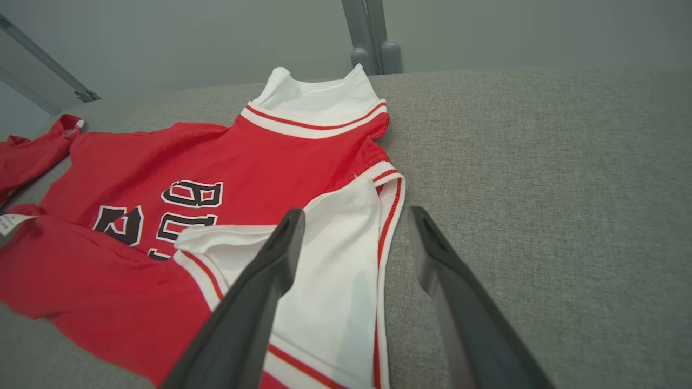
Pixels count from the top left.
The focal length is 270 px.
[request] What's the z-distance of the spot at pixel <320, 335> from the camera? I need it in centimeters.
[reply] approx. 14.4 cm
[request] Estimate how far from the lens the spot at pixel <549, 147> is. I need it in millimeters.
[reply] approx. 179 mm
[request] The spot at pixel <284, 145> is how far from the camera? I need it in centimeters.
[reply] approx. 22.7 cm
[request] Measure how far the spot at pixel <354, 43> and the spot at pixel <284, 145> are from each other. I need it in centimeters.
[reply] approx. 36.8 cm
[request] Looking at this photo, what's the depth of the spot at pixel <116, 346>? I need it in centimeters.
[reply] approx. 17.2 cm
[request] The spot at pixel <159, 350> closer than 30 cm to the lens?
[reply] yes
